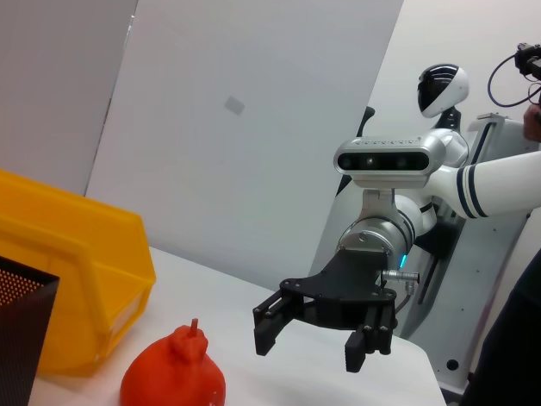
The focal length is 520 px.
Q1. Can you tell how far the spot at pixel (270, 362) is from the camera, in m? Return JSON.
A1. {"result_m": 0.591}

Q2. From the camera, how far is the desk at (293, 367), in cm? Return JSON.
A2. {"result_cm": 59.6}

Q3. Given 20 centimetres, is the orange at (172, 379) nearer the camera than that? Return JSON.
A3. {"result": false}

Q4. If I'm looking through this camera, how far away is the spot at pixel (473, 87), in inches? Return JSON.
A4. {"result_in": 96.4}

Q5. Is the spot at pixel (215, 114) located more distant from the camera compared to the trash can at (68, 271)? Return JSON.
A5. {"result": true}

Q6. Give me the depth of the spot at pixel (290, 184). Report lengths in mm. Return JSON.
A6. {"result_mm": 870}

